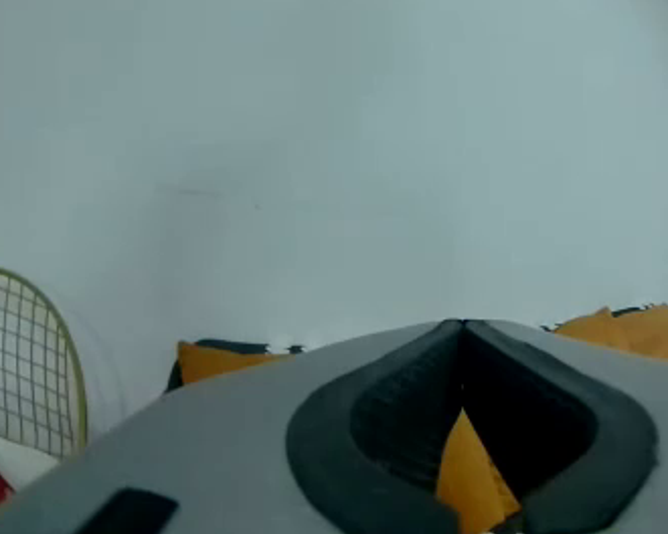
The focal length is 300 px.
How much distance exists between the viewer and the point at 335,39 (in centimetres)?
51.9

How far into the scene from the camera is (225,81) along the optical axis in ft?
1.75

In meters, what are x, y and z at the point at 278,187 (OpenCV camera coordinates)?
(-0.110, -0.147, 0.602)

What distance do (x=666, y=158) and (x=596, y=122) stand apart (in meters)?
0.54

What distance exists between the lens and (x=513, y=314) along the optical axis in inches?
29.65

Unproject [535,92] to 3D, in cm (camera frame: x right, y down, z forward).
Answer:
(49.7, -43.9, 57.5)

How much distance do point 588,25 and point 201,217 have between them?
1180 millimetres

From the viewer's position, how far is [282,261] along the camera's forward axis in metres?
0.65

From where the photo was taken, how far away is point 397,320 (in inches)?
27.92

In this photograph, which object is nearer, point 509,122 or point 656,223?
point 509,122

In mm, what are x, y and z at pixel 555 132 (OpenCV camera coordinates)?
(579, -342, 614)

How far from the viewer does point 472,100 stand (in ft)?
1.89

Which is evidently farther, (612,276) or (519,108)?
(612,276)

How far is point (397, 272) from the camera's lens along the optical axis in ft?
2.22

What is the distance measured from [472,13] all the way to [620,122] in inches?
25.91

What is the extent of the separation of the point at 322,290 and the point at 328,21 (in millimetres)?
549

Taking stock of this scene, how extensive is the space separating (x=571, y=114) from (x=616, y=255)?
543 mm

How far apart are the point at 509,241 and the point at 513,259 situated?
2.13 inches

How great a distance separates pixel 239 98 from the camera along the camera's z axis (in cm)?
54.4

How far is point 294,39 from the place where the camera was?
515mm
